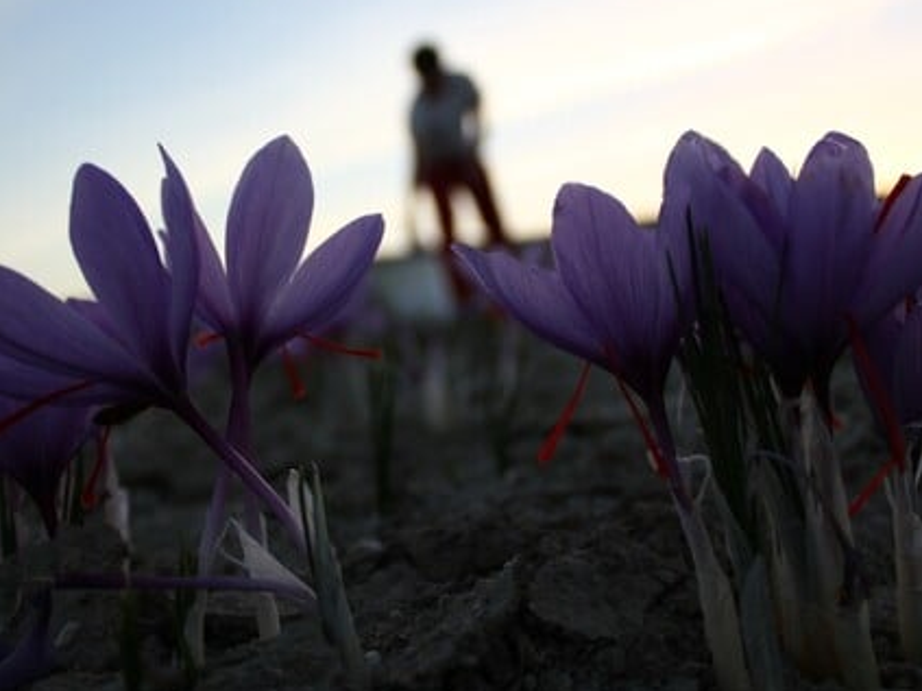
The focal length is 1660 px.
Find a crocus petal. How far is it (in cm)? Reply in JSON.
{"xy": [827, 243], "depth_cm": 29.3}
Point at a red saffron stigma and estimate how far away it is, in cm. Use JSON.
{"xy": [877, 393], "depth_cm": 29.9}
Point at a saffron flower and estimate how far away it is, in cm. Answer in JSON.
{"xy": [633, 345], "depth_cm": 30.8}
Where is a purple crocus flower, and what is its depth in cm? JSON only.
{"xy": [816, 245], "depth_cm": 29.3}
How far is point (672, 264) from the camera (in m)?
0.30
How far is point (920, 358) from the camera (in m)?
0.31
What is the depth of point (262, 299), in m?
0.33
